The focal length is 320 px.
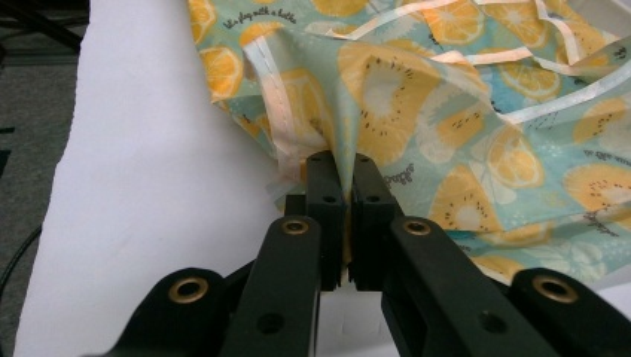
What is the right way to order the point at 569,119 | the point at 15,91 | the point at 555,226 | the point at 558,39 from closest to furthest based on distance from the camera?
1. the point at 555,226
2. the point at 569,119
3. the point at 558,39
4. the point at 15,91

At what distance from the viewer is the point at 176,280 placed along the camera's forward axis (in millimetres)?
60

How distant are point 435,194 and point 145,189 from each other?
0.465 ft

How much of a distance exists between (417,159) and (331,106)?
52 mm

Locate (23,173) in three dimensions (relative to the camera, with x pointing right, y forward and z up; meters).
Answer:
(-0.791, 0.867, 0.015)

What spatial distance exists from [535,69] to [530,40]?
0.028m

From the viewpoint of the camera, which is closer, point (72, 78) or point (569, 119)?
point (569, 119)

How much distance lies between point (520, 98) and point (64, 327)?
251mm

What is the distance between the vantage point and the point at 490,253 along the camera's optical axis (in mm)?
142

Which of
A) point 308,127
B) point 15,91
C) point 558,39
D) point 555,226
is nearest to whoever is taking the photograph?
point 308,127

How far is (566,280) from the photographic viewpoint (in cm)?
6.0

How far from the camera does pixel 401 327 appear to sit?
7.2 centimetres

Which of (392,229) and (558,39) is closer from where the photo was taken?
(392,229)

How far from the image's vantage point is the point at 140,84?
0.209 metres

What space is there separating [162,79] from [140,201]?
95 millimetres

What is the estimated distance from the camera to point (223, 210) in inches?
6.49

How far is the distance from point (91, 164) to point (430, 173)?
0.561 ft

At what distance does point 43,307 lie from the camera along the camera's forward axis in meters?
0.130

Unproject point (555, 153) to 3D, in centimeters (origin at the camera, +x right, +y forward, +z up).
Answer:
(13.2, 17.6, 1.4)

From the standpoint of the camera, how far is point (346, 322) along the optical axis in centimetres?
14.1

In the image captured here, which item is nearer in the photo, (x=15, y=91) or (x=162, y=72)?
(x=162, y=72)

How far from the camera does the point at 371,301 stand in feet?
0.485

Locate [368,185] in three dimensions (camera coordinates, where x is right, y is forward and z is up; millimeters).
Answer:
(15, 92, -2)
